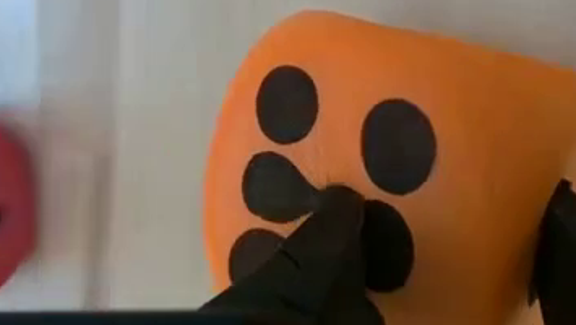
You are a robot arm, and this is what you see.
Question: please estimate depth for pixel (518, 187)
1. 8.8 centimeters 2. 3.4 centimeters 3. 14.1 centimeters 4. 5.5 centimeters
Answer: 1. 8.8 centimeters

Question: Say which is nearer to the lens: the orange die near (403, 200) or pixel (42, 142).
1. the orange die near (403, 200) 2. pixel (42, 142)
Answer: 1. the orange die near (403, 200)

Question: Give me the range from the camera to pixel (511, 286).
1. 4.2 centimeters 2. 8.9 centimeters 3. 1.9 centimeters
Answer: 2. 8.9 centimeters

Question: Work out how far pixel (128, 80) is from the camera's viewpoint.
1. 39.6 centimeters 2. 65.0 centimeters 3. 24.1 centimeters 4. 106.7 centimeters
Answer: 3. 24.1 centimeters

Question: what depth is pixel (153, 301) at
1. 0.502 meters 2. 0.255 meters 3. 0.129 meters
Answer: 2. 0.255 meters

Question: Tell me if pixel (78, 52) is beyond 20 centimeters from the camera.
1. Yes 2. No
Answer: 1. Yes

